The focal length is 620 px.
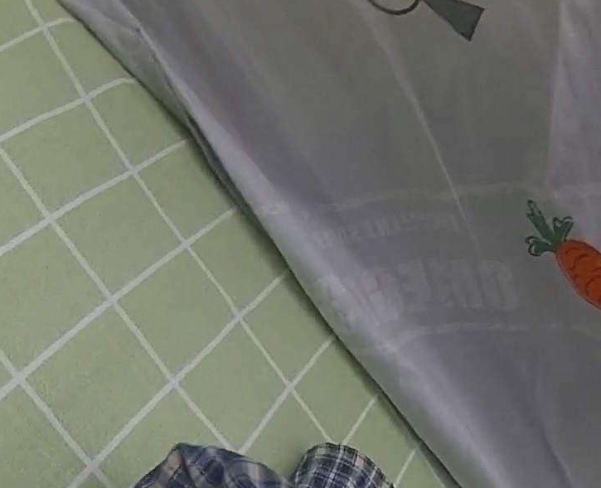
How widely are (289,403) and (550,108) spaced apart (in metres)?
0.158

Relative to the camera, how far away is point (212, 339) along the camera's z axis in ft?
0.787

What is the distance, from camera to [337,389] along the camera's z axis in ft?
0.916

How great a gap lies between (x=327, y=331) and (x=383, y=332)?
26mm

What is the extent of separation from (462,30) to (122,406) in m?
0.176

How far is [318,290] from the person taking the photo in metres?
0.279

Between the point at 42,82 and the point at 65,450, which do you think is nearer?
the point at 65,450

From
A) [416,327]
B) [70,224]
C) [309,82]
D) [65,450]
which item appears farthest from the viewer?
[416,327]

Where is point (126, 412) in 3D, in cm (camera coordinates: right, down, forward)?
(-6.0, 5.5, 20.1)

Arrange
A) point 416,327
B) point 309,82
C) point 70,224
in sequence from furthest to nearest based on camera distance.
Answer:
1. point 416,327
2. point 309,82
3. point 70,224

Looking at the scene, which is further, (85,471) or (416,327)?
(416,327)

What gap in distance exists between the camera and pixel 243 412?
9.28 inches

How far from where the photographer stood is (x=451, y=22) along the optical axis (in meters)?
0.208

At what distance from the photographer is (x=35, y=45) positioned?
0.231m

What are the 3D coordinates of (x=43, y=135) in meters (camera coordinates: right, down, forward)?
(-0.096, -0.046, 0.220)

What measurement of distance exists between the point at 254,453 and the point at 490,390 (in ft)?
0.426

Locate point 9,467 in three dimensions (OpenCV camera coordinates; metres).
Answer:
(-0.090, 0.062, 0.165)

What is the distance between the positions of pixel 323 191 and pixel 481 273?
7.7 cm

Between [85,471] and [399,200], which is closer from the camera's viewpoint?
[85,471]

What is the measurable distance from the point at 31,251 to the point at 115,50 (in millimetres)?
106

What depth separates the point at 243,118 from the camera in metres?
0.267

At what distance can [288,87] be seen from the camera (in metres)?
0.254

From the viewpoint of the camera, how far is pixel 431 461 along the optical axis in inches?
12.06
